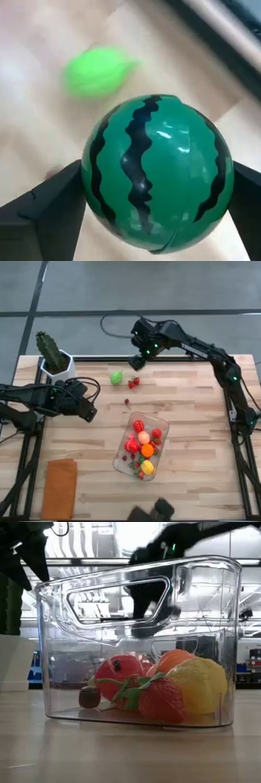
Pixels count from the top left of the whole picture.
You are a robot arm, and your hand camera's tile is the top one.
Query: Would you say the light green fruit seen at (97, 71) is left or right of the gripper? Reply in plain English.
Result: For alignment with the light green fruit seen at (97, 71), the direction of travel is left.
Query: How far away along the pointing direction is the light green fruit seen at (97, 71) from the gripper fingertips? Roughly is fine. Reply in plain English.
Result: In the gripper's forward direction, the gap from the tips to the light green fruit seen at (97, 71) measures 14 cm.
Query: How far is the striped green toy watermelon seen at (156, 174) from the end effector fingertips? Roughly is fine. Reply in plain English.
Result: The Euclidean distance from the gripper fingertips to the striped green toy watermelon seen at (156, 174) is 4 cm.
